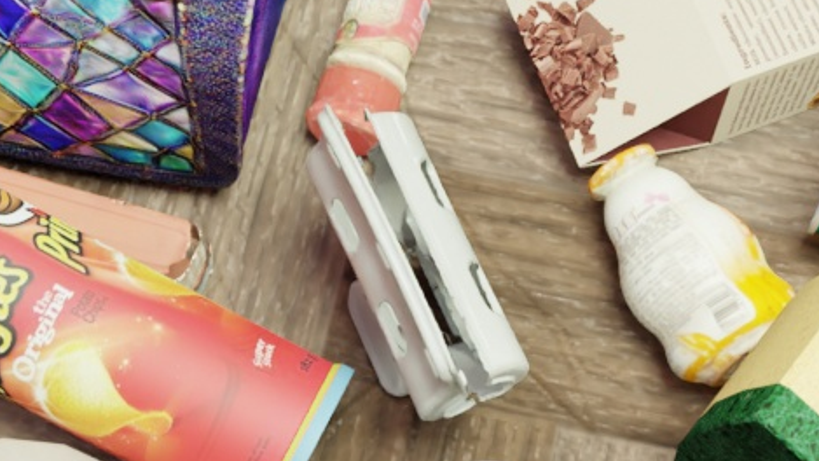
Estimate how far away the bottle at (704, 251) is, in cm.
71.0
